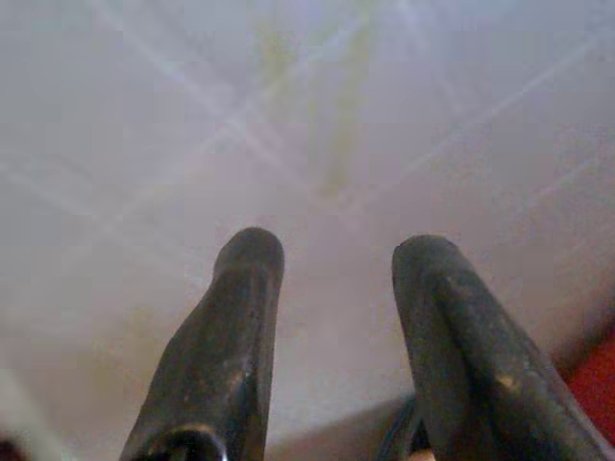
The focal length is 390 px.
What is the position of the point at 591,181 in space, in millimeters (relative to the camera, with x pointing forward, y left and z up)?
(325, -239, 47)

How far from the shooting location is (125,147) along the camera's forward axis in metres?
0.24

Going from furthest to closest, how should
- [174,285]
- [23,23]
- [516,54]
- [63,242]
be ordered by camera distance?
[174,285] > [63,242] > [516,54] > [23,23]

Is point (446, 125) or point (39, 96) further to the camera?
point (446, 125)

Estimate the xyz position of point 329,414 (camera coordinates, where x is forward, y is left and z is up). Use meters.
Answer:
(0.528, -0.028, -0.241)

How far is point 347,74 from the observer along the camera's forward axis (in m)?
0.23

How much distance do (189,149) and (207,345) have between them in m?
0.21

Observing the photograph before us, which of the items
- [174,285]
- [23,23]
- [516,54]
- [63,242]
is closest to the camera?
[23,23]

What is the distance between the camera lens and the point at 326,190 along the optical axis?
0.29m

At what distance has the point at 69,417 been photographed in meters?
0.44

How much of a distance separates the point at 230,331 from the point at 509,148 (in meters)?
0.29

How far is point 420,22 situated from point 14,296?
35.5 cm

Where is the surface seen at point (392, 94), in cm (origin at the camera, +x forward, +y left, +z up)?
(24.8, -5.4, 9.1)

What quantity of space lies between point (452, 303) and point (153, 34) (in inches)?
8.28

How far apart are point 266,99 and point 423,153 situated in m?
0.12

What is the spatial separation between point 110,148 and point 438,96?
21.2 cm

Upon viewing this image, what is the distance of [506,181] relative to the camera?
310 mm

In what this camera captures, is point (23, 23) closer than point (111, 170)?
Yes

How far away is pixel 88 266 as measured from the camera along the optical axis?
30.1 centimetres

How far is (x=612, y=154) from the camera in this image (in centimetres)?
31.0

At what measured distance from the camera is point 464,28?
0.23m

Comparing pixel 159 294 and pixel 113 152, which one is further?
pixel 159 294

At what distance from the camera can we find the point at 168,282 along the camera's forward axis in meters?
0.32
